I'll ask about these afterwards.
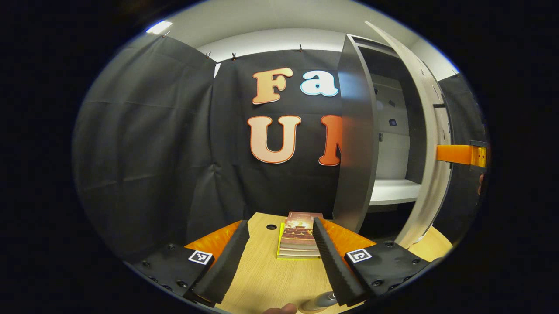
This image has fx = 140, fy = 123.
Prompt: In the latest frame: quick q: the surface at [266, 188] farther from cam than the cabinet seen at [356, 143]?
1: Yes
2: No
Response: 1

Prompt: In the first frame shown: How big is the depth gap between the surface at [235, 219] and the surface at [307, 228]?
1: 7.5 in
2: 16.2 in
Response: 2

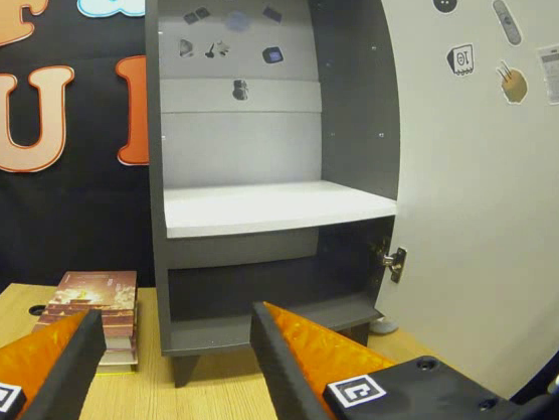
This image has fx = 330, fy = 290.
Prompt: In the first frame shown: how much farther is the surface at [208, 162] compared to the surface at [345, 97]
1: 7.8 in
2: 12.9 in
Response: 2

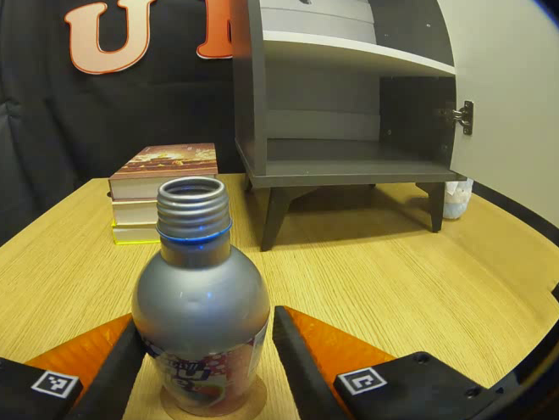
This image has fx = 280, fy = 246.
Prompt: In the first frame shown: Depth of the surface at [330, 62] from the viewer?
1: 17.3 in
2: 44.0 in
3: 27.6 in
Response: 3

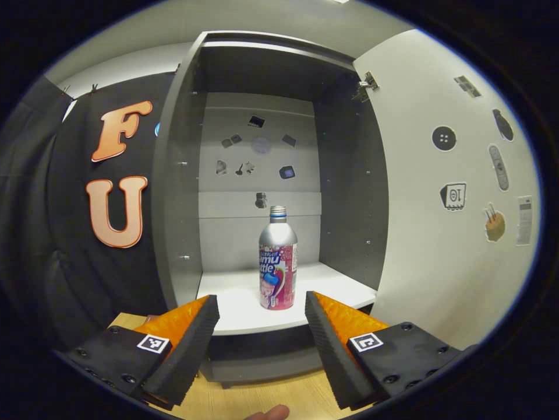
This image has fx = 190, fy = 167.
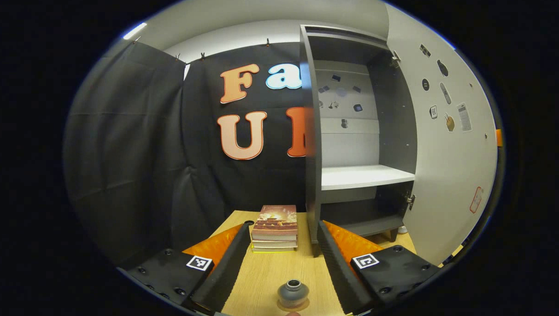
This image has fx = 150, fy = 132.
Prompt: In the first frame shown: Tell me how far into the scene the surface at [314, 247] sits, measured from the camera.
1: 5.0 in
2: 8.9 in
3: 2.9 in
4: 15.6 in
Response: 4

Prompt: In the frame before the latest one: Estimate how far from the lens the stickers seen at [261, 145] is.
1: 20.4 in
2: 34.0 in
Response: 1

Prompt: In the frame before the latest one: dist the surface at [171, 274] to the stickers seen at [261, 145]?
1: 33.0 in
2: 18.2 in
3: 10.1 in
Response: 2

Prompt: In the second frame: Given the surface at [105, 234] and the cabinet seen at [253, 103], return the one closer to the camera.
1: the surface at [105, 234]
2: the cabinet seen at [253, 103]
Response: 2

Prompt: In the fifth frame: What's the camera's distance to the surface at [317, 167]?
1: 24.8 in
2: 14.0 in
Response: 2

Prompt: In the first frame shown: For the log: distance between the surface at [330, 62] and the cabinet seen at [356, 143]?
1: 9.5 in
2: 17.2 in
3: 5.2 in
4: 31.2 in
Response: 4

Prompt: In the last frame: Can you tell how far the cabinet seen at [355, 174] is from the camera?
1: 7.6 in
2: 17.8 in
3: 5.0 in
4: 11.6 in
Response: 2

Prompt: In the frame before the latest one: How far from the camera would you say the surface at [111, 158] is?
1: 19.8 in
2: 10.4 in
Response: 1

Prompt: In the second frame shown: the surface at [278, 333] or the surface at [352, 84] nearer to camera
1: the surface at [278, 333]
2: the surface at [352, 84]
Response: 1

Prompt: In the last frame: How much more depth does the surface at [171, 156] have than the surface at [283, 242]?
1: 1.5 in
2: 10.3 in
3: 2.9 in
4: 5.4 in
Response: 2

